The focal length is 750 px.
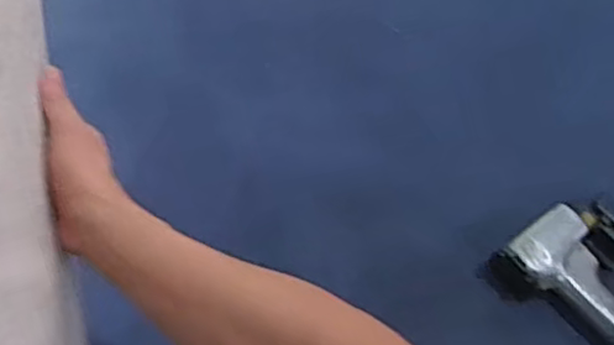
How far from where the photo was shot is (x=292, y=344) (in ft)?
1.57

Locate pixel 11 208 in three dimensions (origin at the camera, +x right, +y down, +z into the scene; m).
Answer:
(-0.192, 0.023, 0.470)

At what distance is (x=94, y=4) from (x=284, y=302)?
0.55 m

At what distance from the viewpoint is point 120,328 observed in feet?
2.20

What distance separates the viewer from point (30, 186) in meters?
0.52

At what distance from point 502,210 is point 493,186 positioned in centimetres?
2.8

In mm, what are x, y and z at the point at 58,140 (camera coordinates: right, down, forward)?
(-194, -25, 568)

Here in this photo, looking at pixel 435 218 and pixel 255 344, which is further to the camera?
pixel 435 218

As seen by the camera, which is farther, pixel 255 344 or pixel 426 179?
pixel 426 179

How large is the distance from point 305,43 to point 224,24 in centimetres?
10.0

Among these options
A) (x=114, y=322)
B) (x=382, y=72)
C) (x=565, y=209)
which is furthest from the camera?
(x=382, y=72)

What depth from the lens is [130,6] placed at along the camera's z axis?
886 mm

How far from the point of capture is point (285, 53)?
2.779ft

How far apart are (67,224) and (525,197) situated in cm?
46.0

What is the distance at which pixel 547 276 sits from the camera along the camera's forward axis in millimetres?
721

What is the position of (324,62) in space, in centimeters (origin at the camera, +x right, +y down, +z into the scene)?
(1.8, -12.3, 84.0)

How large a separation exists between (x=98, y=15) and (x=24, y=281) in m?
0.49

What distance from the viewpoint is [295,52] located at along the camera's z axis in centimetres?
84.5

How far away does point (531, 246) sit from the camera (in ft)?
2.36

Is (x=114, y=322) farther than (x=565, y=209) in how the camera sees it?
No

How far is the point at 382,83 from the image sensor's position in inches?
32.48

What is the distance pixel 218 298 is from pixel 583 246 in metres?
0.41

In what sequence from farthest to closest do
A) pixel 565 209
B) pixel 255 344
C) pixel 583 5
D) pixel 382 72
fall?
pixel 583 5
pixel 382 72
pixel 565 209
pixel 255 344
